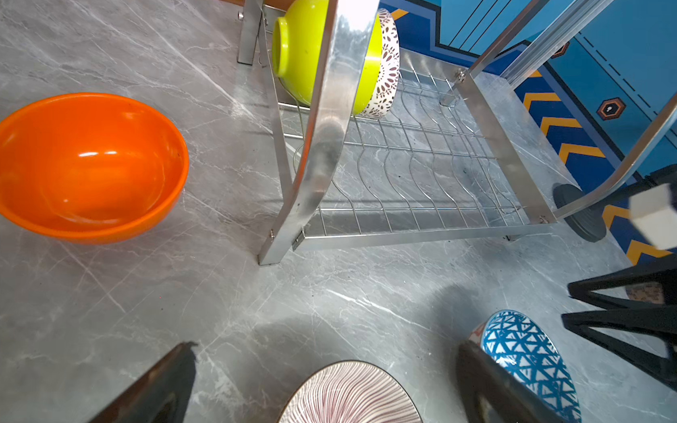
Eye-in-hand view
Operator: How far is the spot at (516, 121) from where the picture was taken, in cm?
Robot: The camera is 64.9cm from the spot at (516, 121).
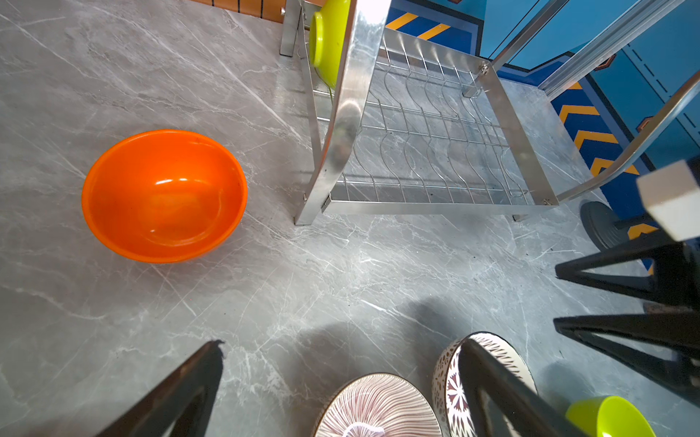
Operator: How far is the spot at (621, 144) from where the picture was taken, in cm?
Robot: The camera is 58.8cm from the spot at (621, 144).
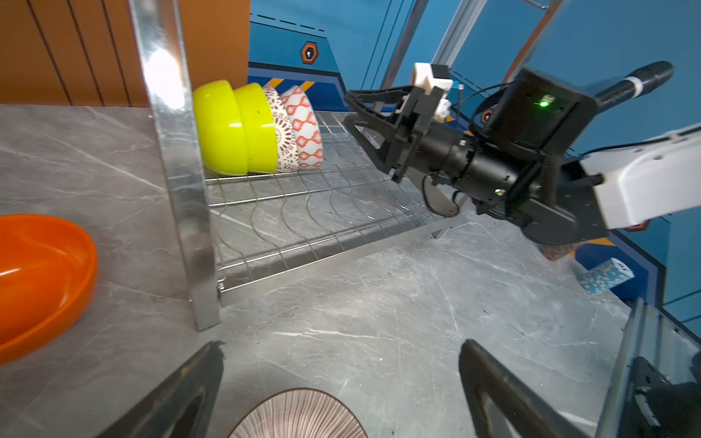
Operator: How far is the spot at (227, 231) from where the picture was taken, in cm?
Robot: The camera is 32.0cm from the spot at (227, 231).
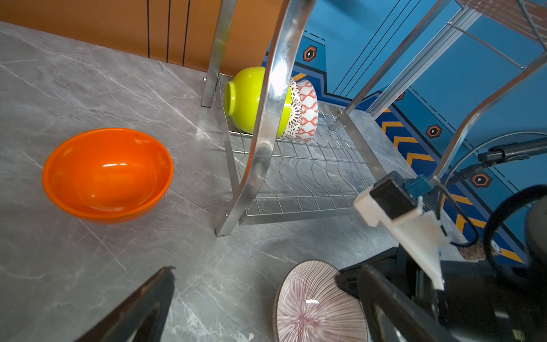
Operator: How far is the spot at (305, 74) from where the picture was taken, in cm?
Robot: The camera is 62.5cm from the spot at (305, 74).
